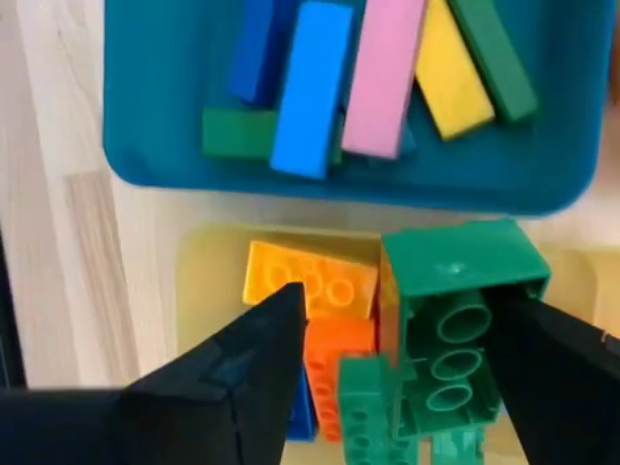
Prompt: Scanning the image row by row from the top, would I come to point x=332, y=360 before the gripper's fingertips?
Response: No.

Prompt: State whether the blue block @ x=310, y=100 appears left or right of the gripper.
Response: Left, I think.

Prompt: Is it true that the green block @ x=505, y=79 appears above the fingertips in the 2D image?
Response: Yes.

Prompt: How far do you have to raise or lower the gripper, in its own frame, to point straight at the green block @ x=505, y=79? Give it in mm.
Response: The TCP, moving up or down in gripper coordinates to center on the green block @ x=505, y=79, needs to go 55 millimeters up.

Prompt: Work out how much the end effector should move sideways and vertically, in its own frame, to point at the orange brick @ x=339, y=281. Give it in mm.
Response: The gripper should go 17 millimeters to the left and 33 millimeters down.

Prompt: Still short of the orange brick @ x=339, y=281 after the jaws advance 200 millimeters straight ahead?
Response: No.

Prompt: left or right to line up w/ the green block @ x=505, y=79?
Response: Right, I think.

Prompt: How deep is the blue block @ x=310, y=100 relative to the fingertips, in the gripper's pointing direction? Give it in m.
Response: 0.096 meters ahead.

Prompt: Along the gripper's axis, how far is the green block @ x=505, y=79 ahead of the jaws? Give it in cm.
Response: I'd say 9.4 centimeters.

